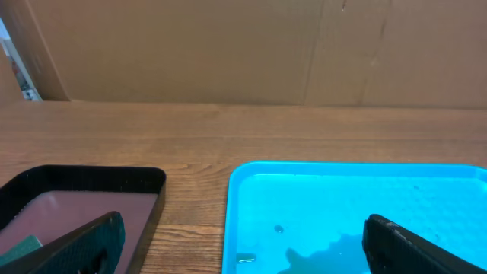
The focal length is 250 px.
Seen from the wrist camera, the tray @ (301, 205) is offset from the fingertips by 76 mm right.
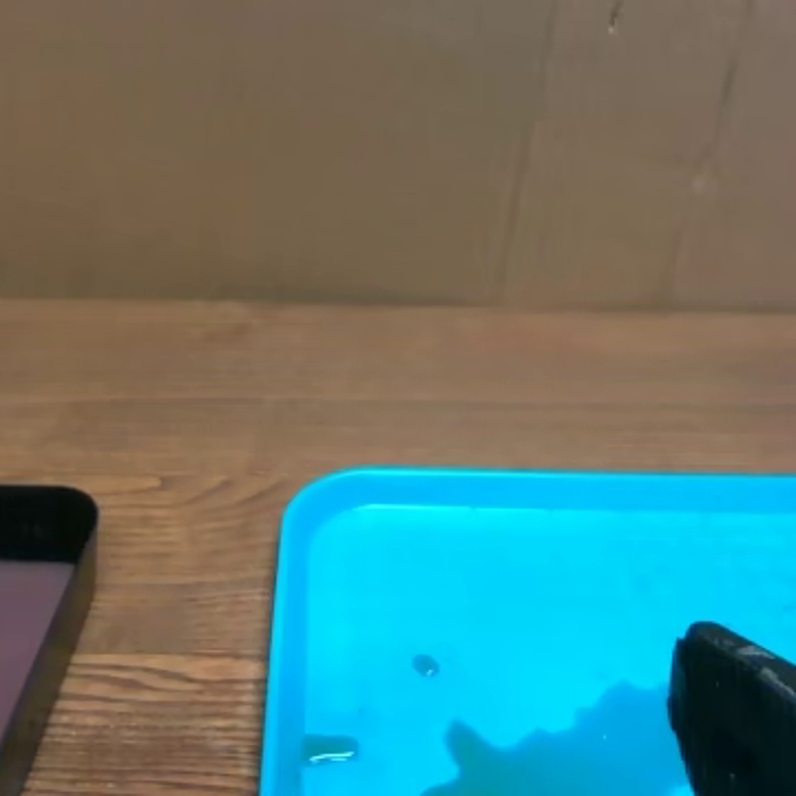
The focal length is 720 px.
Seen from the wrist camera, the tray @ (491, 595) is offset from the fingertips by 76 mm right.
